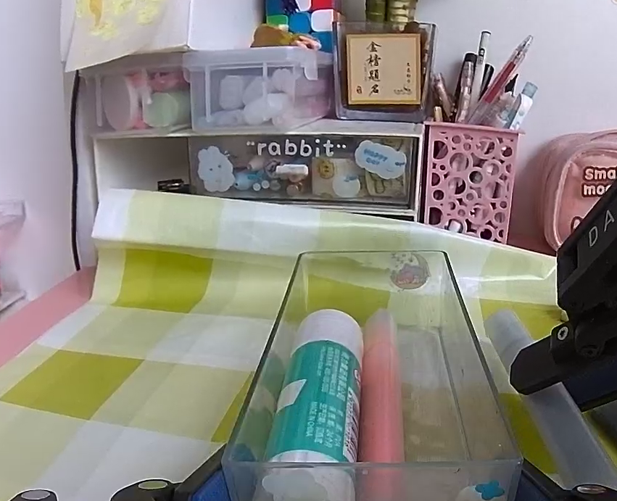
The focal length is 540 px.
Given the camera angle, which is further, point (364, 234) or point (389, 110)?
point (389, 110)

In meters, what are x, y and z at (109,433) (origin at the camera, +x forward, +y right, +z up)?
(0.196, -0.080, -0.069)

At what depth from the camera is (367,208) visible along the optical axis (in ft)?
1.071

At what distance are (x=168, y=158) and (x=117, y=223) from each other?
0.105 m

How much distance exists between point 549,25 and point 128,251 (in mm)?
373

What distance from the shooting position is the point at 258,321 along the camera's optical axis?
0.958 feet

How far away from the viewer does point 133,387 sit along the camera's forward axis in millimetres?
229

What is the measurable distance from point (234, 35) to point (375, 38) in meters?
0.102

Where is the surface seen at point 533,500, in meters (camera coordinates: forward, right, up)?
(0.098, 0.047, -0.052)

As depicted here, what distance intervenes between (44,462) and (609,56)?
1.601ft

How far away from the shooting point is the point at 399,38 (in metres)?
0.370

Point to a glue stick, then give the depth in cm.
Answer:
(317, 388), 16.3 cm

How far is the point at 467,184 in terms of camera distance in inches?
15.63

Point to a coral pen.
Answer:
[382, 388]

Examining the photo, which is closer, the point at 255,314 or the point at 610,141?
the point at 255,314

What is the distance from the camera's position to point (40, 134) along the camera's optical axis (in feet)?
1.649

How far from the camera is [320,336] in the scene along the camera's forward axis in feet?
0.645

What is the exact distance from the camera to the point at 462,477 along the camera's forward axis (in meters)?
0.107

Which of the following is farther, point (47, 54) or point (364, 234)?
point (47, 54)
